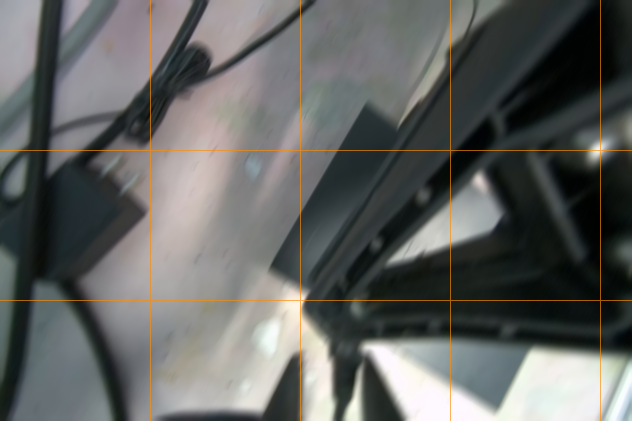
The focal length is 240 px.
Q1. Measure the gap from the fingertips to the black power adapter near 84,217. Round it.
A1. 14 cm

